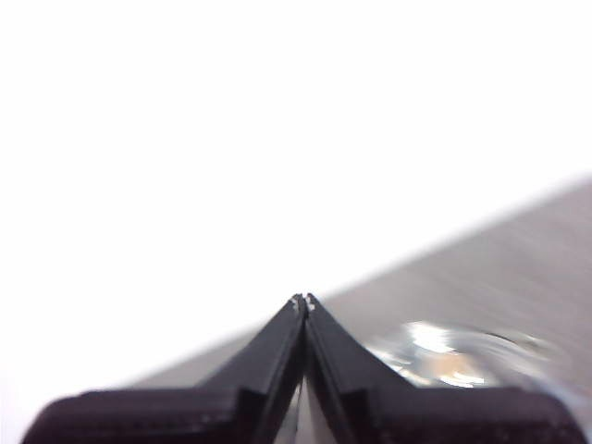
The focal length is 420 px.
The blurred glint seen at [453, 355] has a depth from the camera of 20.2 in.
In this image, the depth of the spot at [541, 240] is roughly 34.9 in.
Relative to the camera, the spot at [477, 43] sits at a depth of 32.2 in.
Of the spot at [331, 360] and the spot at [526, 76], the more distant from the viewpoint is the spot at [526, 76].
